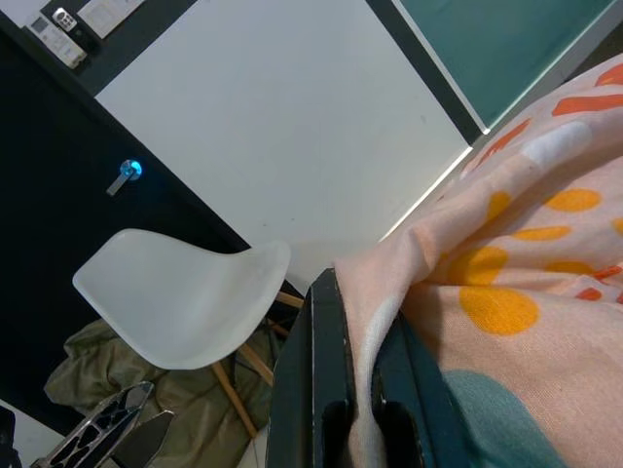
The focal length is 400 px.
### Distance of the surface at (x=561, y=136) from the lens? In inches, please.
4.7

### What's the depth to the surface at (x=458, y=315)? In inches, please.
3.7

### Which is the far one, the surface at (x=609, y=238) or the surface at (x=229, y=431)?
surface at (x=229, y=431)

